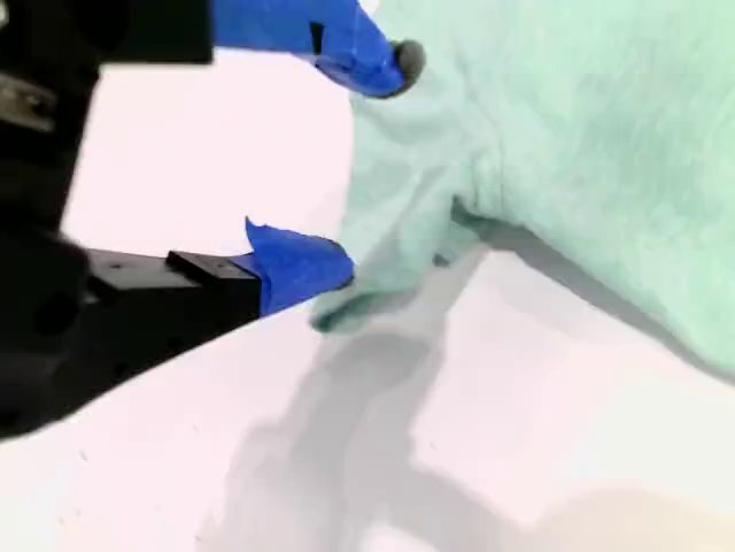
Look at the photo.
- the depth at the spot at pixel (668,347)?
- That's 4.4 inches.
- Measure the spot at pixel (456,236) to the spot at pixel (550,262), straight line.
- Best guess: 1.1 inches.
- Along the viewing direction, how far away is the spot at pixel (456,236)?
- Close to 5.9 inches.
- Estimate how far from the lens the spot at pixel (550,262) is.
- Its depth is about 5.4 inches.
